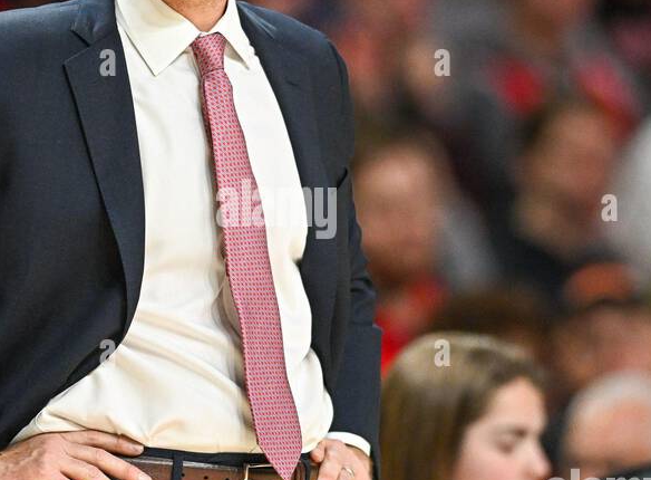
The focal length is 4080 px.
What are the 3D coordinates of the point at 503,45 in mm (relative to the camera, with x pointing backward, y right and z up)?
(-11901, 518, 567)

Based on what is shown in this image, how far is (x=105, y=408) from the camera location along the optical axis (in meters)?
3.64

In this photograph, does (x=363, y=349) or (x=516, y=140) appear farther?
(x=516, y=140)

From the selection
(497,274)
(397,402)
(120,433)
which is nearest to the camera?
(120,433)

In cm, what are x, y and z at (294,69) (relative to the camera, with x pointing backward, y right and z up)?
(-405, -3, 17)

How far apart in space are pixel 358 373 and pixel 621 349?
493 centimetres

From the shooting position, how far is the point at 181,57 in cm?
387

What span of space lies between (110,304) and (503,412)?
2.77 m

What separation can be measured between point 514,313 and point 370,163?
1.19 metres

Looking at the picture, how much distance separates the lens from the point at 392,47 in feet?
36.5

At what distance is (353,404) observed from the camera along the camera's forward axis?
404 cm

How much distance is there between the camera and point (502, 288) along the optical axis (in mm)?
9161

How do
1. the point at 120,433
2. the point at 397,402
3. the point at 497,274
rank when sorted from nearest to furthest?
the point at 120,433
the point at 397,402
the point at 497,274

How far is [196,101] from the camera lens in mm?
3835

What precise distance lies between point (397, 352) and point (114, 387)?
5015mm

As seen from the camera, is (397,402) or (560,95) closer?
(397,402)

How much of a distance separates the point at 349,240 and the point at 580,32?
822 cm

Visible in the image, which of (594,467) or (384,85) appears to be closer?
(594,467)

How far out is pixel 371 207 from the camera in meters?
9.30

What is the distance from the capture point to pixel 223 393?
3.71m

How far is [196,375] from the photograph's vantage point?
3.71 metres

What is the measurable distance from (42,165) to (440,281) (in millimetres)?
6486

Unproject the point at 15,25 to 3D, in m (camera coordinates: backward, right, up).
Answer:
(-3.77, -0.29, 0.20)
